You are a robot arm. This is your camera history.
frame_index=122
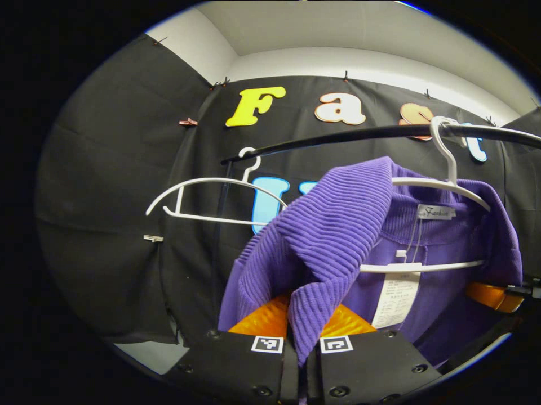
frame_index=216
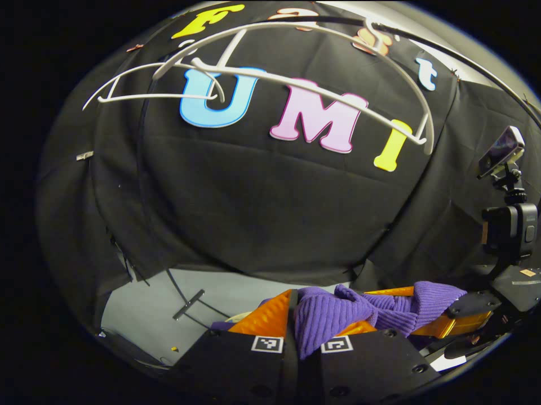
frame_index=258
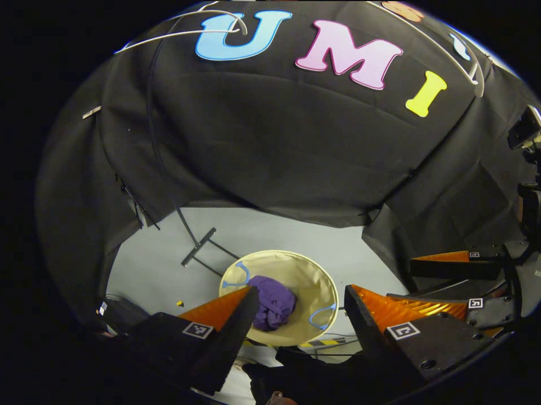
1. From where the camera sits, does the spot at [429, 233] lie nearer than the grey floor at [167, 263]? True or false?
True.
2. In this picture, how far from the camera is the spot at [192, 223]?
~93.9 cm.
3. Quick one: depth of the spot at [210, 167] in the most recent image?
~78.0 cm.
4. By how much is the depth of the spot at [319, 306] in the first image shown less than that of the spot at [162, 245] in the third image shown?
82.5 cm.
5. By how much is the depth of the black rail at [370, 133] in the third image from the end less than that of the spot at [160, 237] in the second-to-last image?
62.6 cm.
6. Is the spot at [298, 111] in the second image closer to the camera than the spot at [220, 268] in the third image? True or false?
True.
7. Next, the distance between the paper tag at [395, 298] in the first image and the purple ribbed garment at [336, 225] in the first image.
~13.5 cm.
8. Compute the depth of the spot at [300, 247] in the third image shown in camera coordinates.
~86.2 cm.
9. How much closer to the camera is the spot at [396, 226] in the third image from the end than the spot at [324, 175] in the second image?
57.2 cm.
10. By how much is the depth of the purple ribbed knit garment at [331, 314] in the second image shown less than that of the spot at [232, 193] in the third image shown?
83.9 cm.
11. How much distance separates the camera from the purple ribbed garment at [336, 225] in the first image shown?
~9.7 cm.
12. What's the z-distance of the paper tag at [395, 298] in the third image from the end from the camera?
~12.7 cm.
